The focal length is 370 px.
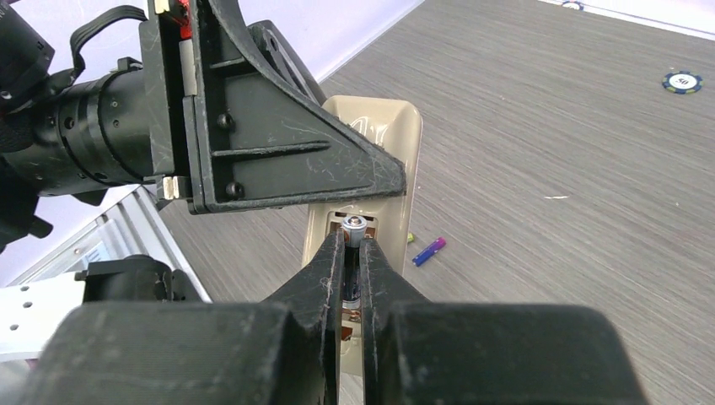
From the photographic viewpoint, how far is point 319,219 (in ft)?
0.562

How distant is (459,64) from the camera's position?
582mm

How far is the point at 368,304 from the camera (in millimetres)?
81

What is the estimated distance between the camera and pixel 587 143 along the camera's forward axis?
1.458 feet

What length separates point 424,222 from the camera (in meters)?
0.442

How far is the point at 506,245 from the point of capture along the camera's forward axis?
40.1cm

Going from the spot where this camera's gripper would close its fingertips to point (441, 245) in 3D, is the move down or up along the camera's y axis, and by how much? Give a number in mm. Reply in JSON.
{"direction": "down", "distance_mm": 31}

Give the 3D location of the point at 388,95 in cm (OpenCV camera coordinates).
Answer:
(4.6, -17.3, 58.5)

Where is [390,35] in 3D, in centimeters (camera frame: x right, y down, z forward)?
(5.8, -31.3, 67.4)

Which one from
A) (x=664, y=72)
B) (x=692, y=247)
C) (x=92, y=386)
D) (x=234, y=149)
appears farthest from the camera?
(x=664, y=72)

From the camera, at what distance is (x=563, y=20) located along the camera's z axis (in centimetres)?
57.8

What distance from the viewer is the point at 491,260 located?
39.6 cm

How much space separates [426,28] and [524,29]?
16.8 centimetres

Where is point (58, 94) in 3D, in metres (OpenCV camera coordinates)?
(-0.147, -0.054, 0.176)

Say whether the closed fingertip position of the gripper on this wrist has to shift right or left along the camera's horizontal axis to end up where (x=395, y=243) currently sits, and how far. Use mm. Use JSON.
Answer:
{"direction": "right", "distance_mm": 19}

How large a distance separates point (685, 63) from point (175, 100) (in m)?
0.613

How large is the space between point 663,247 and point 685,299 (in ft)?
0.171

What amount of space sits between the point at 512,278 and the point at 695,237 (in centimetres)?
17.9

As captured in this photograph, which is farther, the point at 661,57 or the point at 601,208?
the point at 661,57

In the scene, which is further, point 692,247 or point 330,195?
point 692,247

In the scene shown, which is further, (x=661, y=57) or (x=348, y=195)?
(x=661, y=57)

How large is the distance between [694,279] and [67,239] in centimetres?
82.4

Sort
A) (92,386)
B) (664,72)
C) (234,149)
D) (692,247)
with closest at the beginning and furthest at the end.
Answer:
(92,386) → (234,149) → (692,247) → (664,72)

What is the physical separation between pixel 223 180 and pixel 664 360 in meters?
0.383

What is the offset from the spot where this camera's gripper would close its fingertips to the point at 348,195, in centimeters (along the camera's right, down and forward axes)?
(-0.2, -2.0, 0.6)

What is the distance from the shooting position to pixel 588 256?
372mm

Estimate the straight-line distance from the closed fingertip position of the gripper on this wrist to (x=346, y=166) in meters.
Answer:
0.033
